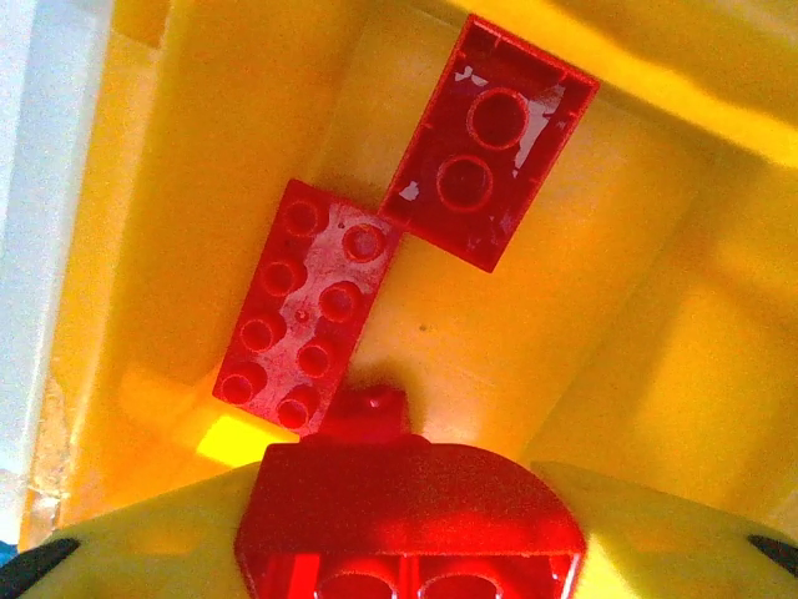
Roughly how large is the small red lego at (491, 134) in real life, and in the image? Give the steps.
True span ~ 4.6 cm
Edge pixels: (436, 243), (535, 48)
Apparent span = sqrt((535 - 436)**2 + (243 - 48)**2) = 219 px
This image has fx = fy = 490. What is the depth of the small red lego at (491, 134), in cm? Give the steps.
Distance from the camera = focal length * true span / apparent span = 490 * 4.6 / 219 = 10.3 cm
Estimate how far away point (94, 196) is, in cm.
6.8
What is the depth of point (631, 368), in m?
0.126
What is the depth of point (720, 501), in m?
0.088
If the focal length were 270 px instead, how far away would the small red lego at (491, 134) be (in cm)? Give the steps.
Distance from the camera = focal length * true span / apparent span = 270 * 4.6 / 219 = 5.7 cm
